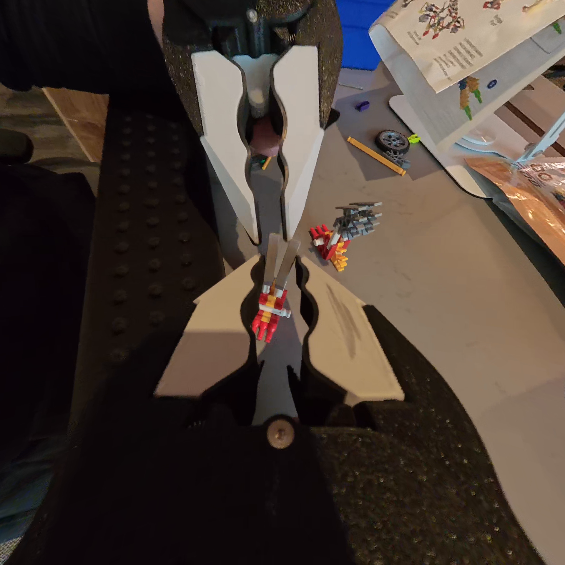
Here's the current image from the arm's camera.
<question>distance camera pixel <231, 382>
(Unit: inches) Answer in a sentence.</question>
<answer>In this image, the depth of pixel <231, 382> is roughly 2.6 in.</answer>
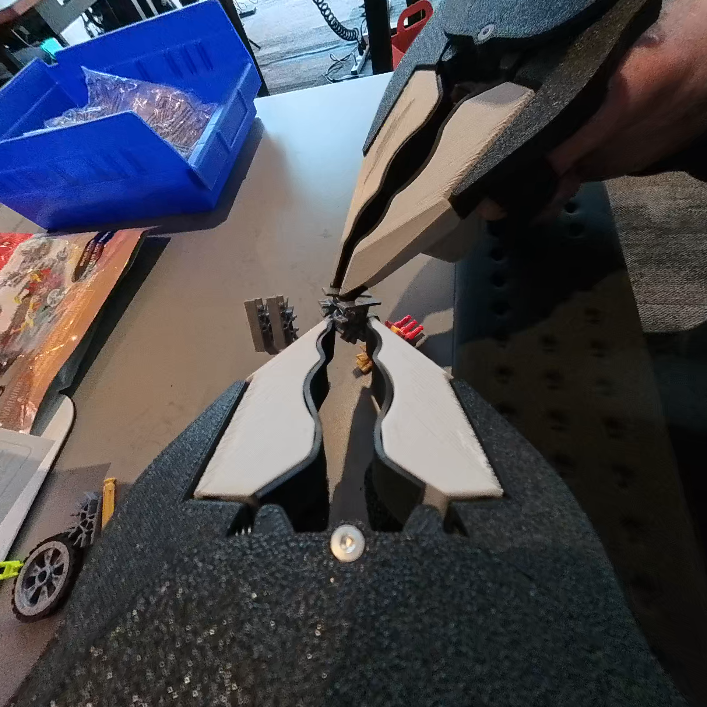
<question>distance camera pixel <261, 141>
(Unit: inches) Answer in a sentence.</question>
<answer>In this image, the depth of pixel <261, 141> is roughly 14.6 in.</answer>
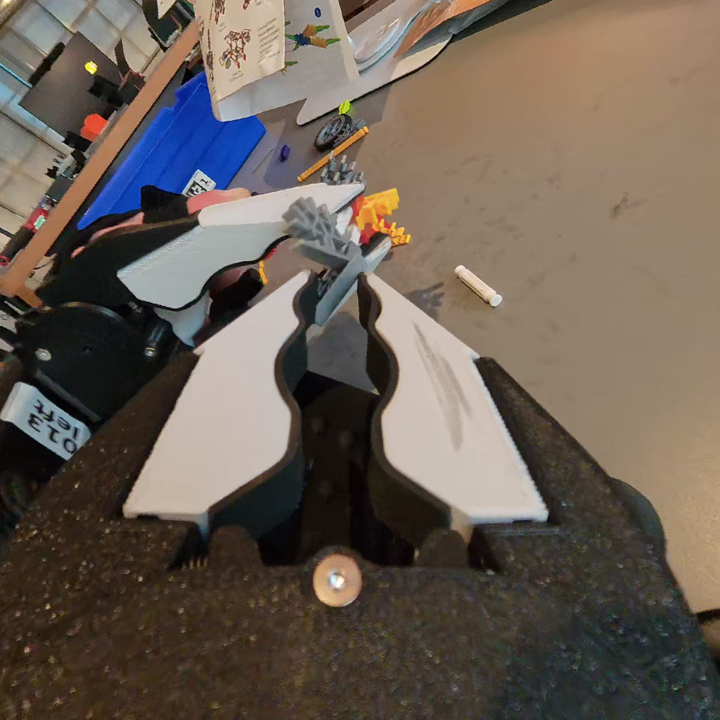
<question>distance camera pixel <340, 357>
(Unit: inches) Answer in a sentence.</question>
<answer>In this image, the depth of pixel <340, 357> is roughly 10.1 in.</answer>
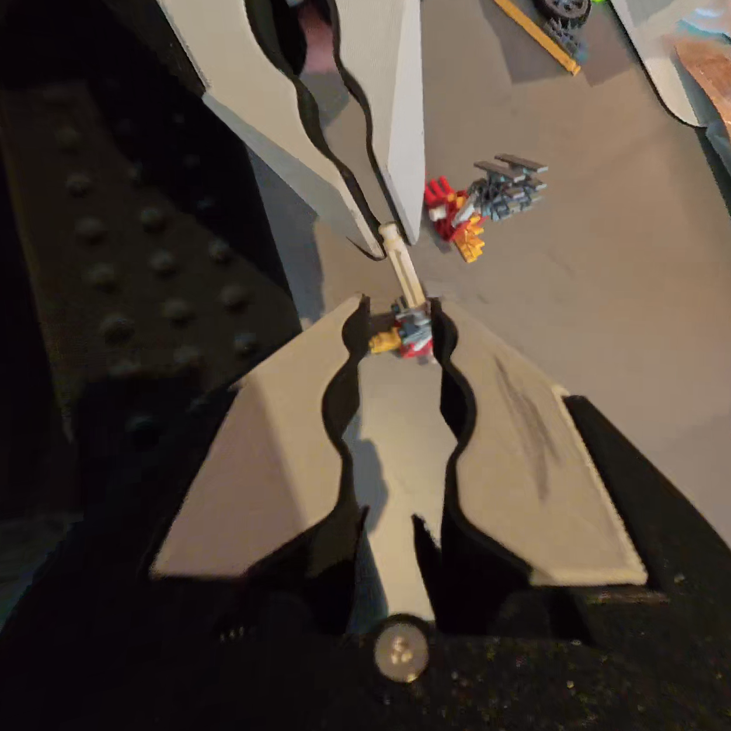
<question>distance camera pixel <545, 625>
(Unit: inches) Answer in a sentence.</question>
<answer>In this image, the depth of pixel <545, 625> is roughly 2.2 in.</answer>
